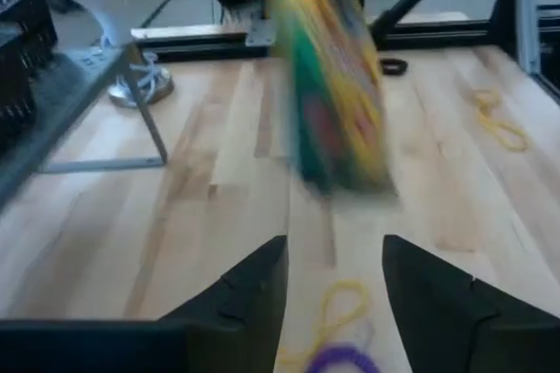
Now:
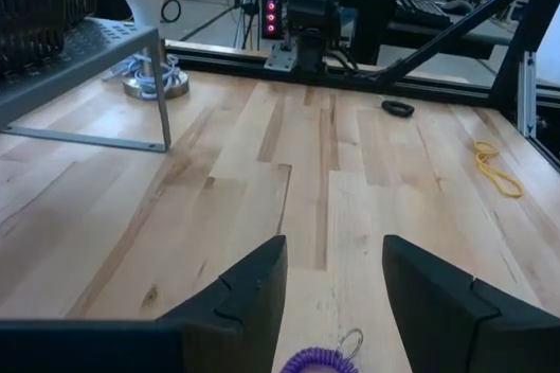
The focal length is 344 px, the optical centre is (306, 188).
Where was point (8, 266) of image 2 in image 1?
[47, 313]
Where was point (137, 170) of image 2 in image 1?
[141, 190]
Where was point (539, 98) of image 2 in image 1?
[541, 23]
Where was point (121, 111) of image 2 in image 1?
[112, 125]
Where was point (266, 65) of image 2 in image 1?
[247, 42]
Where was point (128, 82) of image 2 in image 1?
[112, 91]
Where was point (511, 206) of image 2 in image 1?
[516, 161]
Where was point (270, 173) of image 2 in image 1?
[269, 169]
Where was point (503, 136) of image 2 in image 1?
[504, 76]
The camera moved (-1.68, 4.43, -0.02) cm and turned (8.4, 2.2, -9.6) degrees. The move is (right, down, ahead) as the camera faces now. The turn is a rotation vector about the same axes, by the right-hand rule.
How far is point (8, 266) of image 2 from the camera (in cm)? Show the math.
Same point in image 1: (47, 313)
Lens distortion: small
Corrected for the turn = (47, 313) rotated by (-8.4, -2.2, 9.6) degrees = (-14, 327)
Shift in y = 327 - 266 = 61 px
Pixels from centre = 327 - 188 = 139 px
Depth = (focal length × move down - pixels from centre × move ahead) / shift = (344 × 4.43 - 139 × (-0.02)) / 61 = (1523.92 - (-2.78)) / 61 = 1526.7 / 61 = 25.0 cm
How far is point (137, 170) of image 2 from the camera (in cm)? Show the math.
Same point in image 1: (141, 190)
Lens distortion: small
Corrected for the turn = (141, 190) rotated by (-8.4, -2.2, 9.6) degrees = (121, 212)
Shift in y = 212 - 170 = 42 px
Pixels from centre = 212 - 188 = 24 px
Depth = (focal length × move down - pixels from centre × move ahead) / shift = (344 × 4.43 - 24 × (-0.02)) / 42 = (1523.92 - (-0.48)) / 42 = 1524.4 / 42 = 36.3 cm
